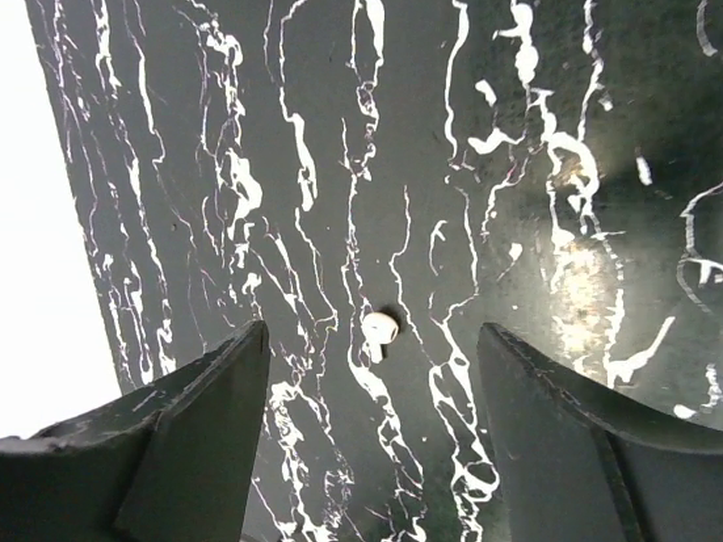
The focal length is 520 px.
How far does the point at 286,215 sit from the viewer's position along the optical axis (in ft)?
0.994

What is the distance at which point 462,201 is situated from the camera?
23.1cm

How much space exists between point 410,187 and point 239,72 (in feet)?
0.422

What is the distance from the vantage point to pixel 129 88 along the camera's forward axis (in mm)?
366

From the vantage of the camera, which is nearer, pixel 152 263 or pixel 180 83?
pixel 180 83

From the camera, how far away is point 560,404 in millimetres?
84

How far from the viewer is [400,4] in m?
0.224

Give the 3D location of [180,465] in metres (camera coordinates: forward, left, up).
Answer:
(0.085, 0.030, -0.032)

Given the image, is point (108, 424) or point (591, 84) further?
point (591, 84)

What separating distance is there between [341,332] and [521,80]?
167 mm

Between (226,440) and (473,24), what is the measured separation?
0.183 meters

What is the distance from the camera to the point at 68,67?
408mm

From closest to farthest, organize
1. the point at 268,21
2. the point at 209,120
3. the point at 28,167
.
the point at 268,21
the point at 209,120
the point at 28,167

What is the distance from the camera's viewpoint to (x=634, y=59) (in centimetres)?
17.6

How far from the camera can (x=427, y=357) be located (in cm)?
26.8

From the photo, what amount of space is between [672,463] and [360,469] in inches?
11.62

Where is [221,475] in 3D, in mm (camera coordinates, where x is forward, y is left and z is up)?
(106, 29, -42)
